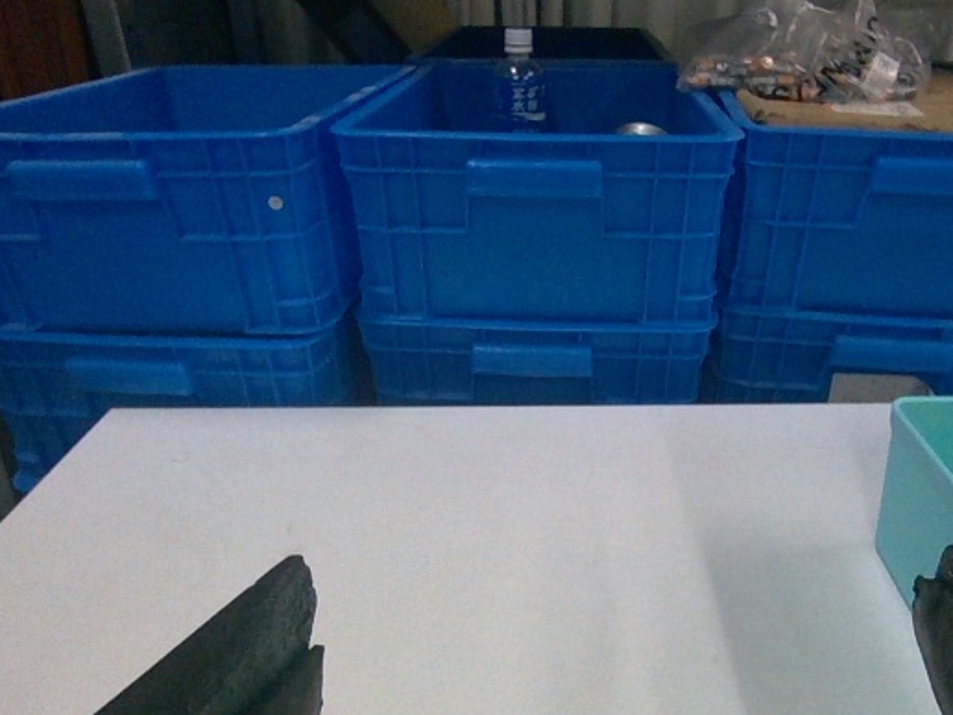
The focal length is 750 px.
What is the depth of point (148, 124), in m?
0.834
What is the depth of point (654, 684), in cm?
37.9
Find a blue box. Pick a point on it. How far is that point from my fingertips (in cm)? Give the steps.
Where the fingertips would meet: at (625, 566), depth ≈ 10.0 cm
Blue box: at (582, 222), depth ≈ 59.0 cm
Ahead = object depth − fingertip depth = 59.0 − 10.0 = 49.0 cm
Right of the fingertips ≈ 0.9 cm
Down from the fingertips ≈ -16.1 cm
Straight-line distance = √(ahead² + right² + down²) = √(49.0² + 0.9² + (-16.1)²) = 51.6 cm
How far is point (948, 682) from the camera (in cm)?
9.7
